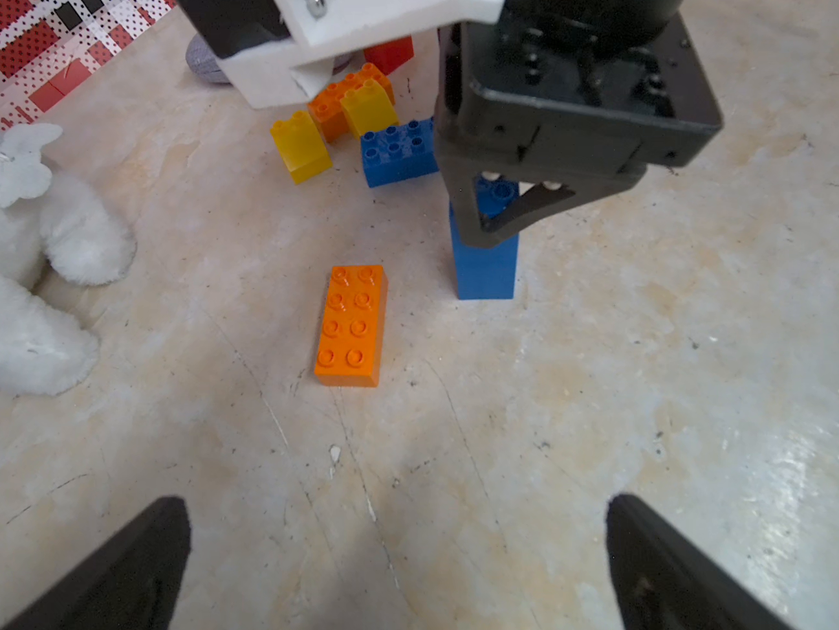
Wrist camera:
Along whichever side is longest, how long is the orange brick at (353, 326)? ~2.6 inches
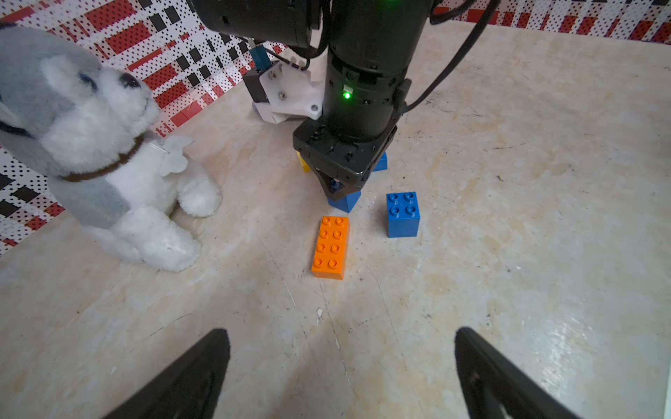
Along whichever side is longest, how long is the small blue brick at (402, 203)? ~1.8 inches
